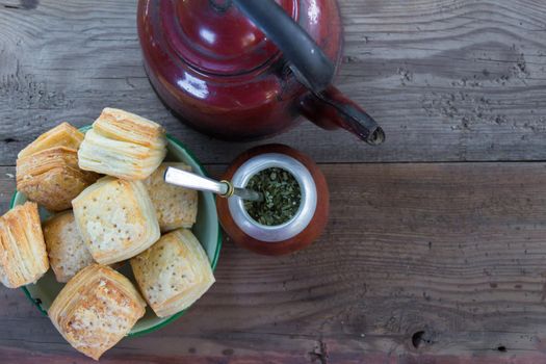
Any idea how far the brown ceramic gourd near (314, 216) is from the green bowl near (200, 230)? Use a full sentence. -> Going straight from the brown ceramic gourd near (314, 216) to the green bowl near (200, 230) covers 106 mm.
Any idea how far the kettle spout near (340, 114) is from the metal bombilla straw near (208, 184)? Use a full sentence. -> Going straight from the kettle spout near (340, 114) to the metal bombilla straw near (208, 184) covers 107 mm.
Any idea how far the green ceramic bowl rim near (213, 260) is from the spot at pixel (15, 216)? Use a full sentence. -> Going straight from the green ceramic bowl rim near (213, 260) to the spot at pixel (15, 216) covers 160 mm.
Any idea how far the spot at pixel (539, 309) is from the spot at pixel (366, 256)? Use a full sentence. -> Going straight from the spot at pixel (539, 309) to the spot at pixel (366, 256) covers 162 mm.
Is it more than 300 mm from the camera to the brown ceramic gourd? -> yes
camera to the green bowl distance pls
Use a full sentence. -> The distance from the camera to the green bowl is 686 mm.
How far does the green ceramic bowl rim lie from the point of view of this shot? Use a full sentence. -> The picture puts the green ceramic bowl rim at a depth of 669 mm.
